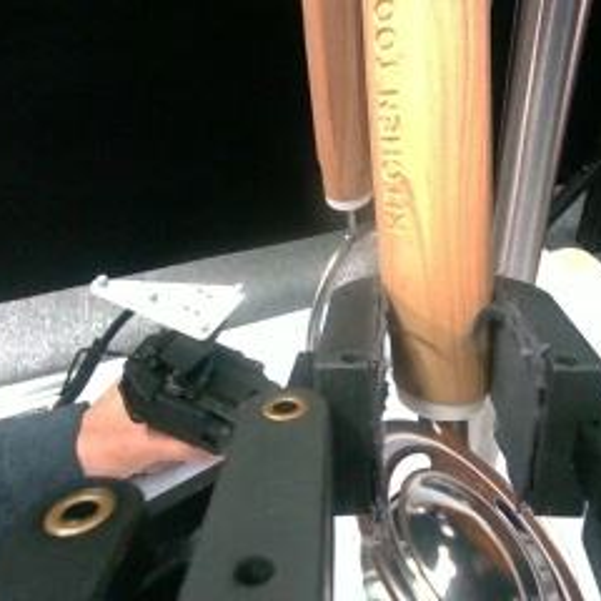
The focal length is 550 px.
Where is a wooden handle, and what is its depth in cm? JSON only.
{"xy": [424, 33], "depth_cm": 8.4}
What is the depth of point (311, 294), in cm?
138.9
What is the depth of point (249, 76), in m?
1.141
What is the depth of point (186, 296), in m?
0.342
